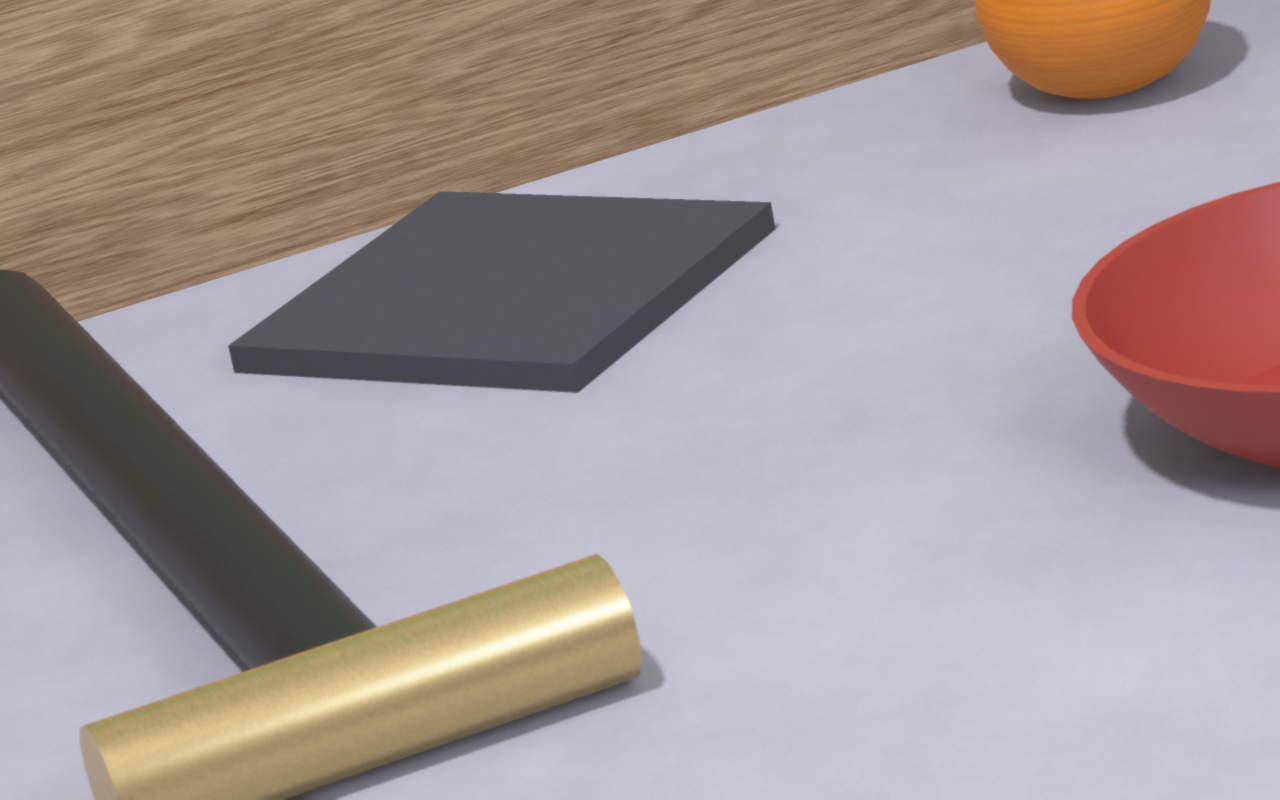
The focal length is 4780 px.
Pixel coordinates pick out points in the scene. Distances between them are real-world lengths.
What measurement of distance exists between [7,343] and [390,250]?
0.108 m

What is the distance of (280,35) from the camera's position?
158.9 cm

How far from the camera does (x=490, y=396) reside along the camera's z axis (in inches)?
44.30

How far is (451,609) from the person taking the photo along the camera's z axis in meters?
0.954

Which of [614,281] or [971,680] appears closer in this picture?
[971,680]

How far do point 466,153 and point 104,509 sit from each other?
0.539m

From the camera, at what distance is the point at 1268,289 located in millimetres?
1061

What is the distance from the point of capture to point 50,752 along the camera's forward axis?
988 millimetres

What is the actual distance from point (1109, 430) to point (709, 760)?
156mm

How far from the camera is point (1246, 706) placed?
0.912 metres

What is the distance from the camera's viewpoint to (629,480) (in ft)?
3.494

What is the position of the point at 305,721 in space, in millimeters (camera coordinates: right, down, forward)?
(-65, 63, 935)

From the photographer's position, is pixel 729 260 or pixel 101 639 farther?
pixel 729 260

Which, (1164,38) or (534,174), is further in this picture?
(534,174)

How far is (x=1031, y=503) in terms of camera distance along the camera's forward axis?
3.332ft

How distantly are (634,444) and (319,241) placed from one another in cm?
54.7

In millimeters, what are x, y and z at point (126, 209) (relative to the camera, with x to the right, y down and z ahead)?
(-170, -63, 1586)
